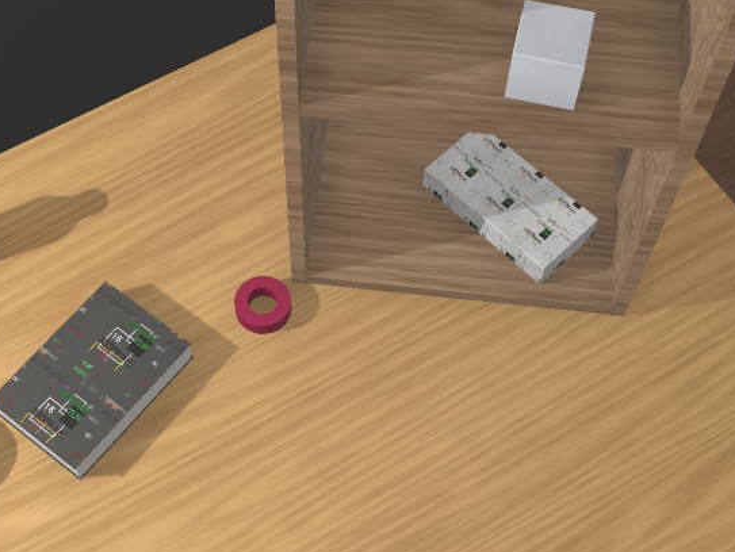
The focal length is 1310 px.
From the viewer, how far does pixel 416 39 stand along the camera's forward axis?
118.6 centimetres

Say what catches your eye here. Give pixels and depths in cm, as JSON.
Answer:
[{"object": "book", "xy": [92, 379], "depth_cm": 133.9}, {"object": "cube", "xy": [550, 54], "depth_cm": 110.4}]

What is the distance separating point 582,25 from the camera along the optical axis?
1.120m

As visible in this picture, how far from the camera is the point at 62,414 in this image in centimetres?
131.9

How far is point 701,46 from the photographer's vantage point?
43.05 inches

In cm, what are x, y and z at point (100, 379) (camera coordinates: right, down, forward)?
(-27.4, 10.6, 133.9)

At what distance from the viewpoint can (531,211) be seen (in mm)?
1425

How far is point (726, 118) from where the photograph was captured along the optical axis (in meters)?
2.380

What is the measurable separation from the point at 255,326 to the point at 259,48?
0.384 m

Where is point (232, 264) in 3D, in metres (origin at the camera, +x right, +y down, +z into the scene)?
(-0.149, -0.013, 1.444)

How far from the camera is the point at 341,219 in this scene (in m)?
1.457

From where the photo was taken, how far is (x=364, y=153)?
1.499 metres
